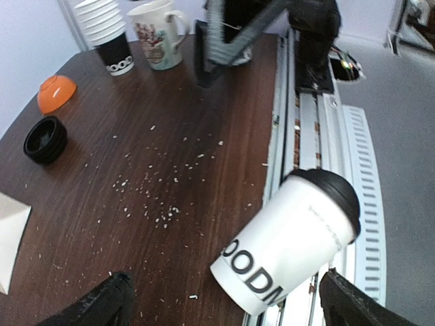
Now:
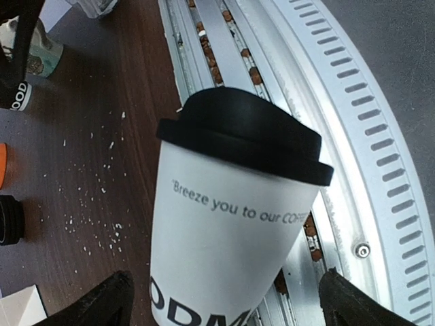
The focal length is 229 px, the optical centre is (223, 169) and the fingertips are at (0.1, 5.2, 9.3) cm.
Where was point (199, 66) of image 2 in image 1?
[288, 147]
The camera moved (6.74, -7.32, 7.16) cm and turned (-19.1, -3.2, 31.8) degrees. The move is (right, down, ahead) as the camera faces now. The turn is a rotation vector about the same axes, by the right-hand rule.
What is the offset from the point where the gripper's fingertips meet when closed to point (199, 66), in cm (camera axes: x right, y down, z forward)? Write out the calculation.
In image 1: (288, 147)
Lens distortion: small
Without the rotation = (288, 147) rotated by (19.1, 3.2, -31.8) degrees = (263, 26)
Disparity in x = 263 - 199 = 64 px
Pixels from centre = 263 - 223 = 40 px
Depth = (focal length × move right - pixels from centre × move ahead) / disparity = (229 × 6.74 - 40 × 7.16) / 64 = (1543.46 - 286.4) / 64 = 1257.06 / 64 = 19.6 cm
Right of the camera ≈ -2.2 cm
Down from the camera ≈ -9.4 cm
From the fingertips = (right, down, depth) - fingertips = (-2.2, -9.4, 19.6) - (0.1, 5.2, 9.3) = (-2.3, -14.6, 10.3) cm
If I closed now, would that point be between the fingertips? no
